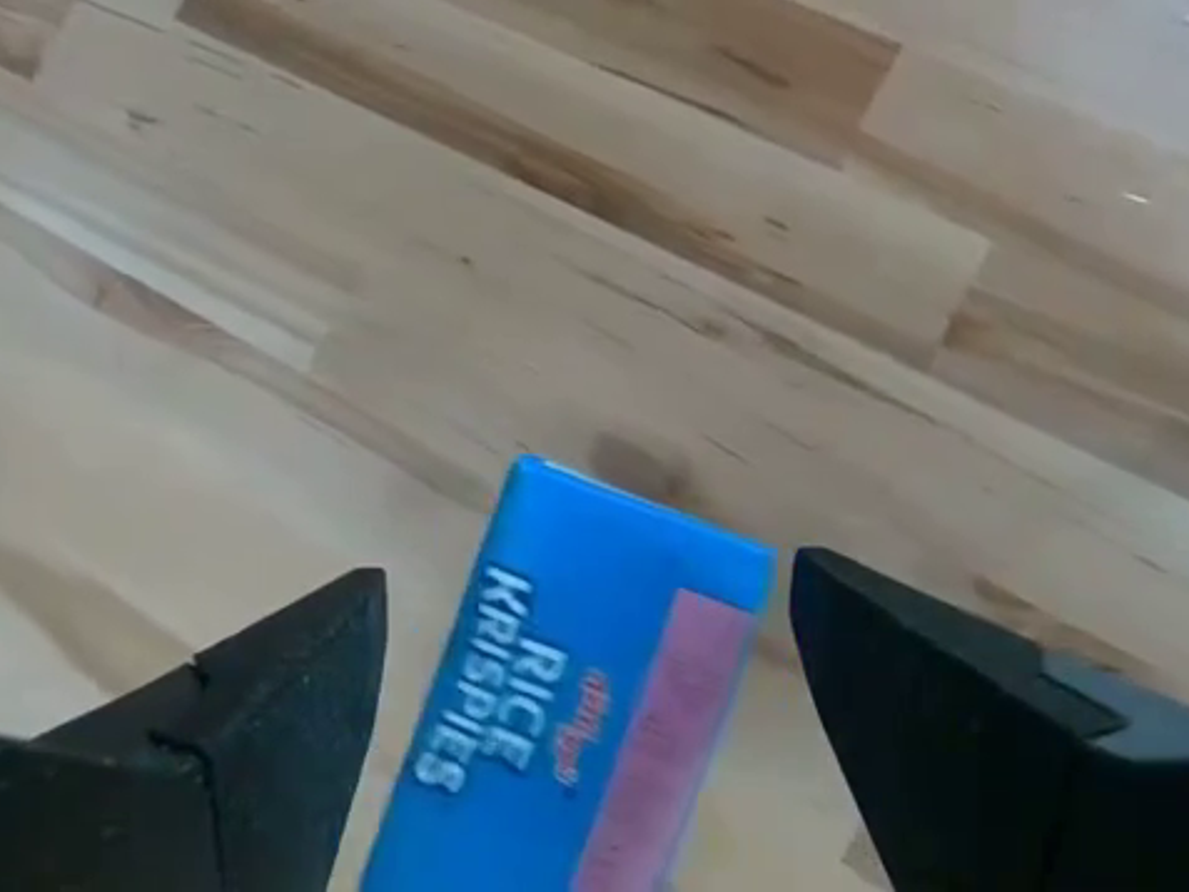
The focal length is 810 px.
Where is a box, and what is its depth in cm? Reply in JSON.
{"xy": [601, 641], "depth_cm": 11.6}
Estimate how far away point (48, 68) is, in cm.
29.1
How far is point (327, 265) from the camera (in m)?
0.265
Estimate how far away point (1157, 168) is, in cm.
22.4
